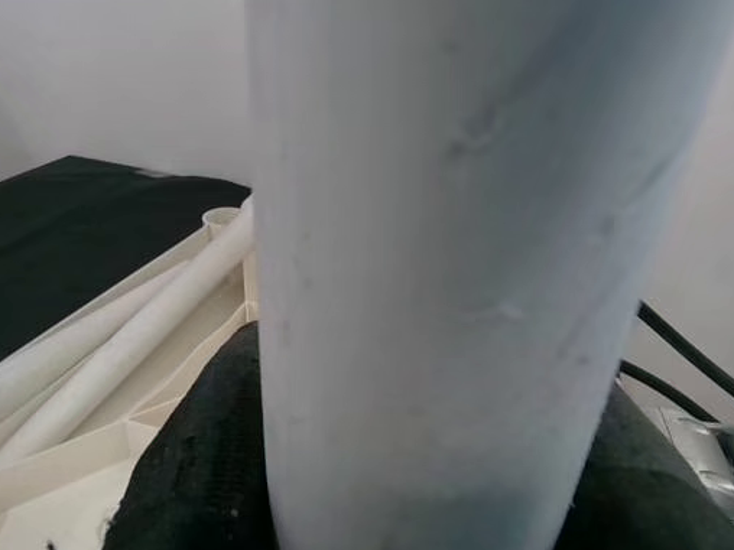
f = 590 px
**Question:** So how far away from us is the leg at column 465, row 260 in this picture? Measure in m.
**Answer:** I'd estimate 0.052 m.

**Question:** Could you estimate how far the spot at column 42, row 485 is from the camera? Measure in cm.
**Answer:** Roughly 35.2 cm.

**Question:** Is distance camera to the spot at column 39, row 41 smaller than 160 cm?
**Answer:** Yes.

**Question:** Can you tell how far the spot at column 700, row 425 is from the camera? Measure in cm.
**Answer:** About 23.7 cm from the camera.

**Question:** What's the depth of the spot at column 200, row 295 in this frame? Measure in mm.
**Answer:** Estimated at 506 mm.

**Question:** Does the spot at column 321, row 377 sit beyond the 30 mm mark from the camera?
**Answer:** Yes.

